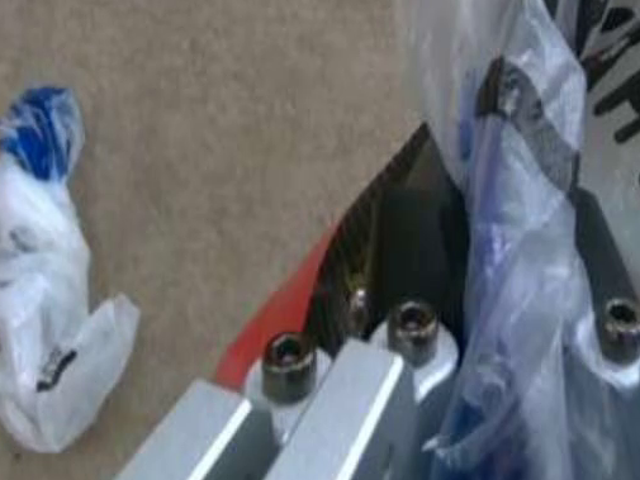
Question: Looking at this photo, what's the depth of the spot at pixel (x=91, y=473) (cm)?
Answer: 39.5 cm.

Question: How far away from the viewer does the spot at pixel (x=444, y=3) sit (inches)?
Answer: 5.1 in.

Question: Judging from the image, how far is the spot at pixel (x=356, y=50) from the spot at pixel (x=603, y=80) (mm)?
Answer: 396 mm.

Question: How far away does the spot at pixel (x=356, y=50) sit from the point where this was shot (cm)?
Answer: 55.6 cm.

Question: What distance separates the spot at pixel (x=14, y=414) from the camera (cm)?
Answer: 37.8 cm.

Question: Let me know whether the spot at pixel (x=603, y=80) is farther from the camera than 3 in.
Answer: Yes.

